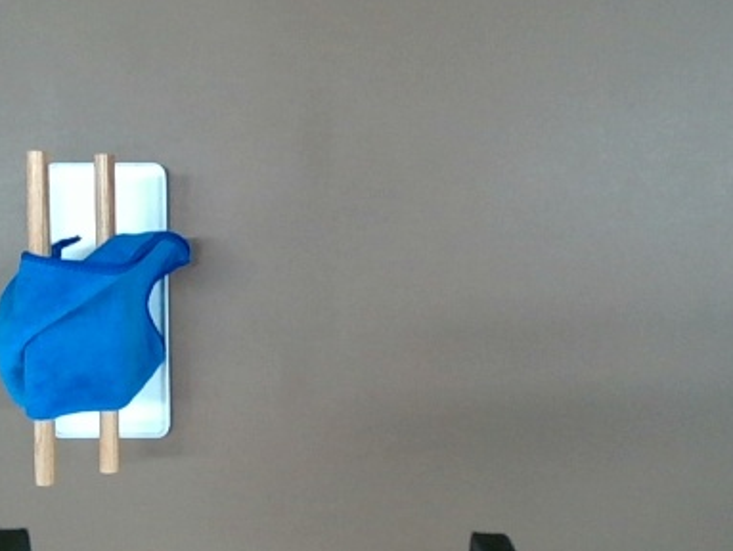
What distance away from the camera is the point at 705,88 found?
0.684m

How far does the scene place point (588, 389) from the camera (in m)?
0.684

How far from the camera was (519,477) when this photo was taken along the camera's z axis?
681 millimetres

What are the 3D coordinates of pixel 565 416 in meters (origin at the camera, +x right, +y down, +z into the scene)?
(0.178, 0.127, 0.683)

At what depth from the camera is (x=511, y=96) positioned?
66.5 cm

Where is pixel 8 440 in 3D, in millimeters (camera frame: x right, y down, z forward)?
(-318, 147, 627)

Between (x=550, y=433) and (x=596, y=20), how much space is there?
366mm

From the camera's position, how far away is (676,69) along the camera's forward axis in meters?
0.680

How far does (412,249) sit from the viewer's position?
2.168 feet

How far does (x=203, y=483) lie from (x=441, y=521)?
21.7 cm

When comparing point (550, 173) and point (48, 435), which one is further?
point (550, 173)

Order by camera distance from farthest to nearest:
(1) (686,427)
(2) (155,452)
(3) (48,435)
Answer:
(1) (686,427)
(2) (155,452)
(3) (48,435)

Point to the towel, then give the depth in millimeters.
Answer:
[79,339], 510 millimeters

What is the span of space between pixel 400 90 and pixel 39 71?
1.026ft

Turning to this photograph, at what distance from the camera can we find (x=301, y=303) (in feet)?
2.138

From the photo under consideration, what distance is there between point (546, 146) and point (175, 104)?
0.326m

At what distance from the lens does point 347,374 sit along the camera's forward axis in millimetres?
659

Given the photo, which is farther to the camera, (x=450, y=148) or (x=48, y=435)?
(x=450, y=148)
